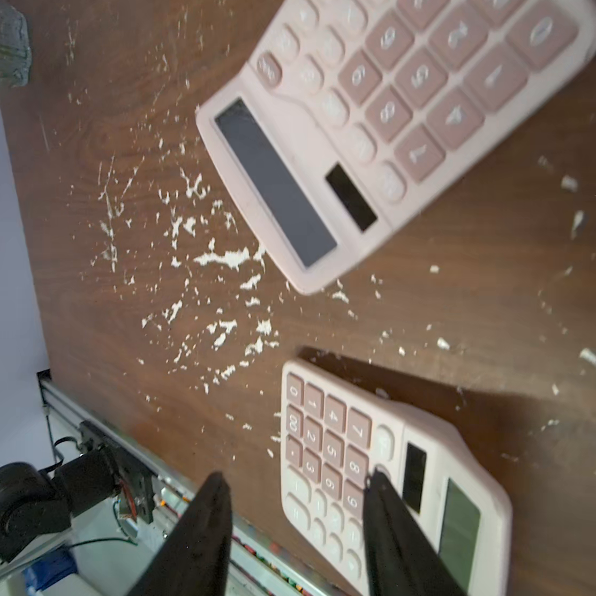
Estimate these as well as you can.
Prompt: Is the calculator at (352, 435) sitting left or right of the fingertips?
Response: Right

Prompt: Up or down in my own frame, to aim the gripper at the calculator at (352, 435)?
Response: Down

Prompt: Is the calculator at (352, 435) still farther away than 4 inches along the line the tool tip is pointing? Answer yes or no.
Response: No

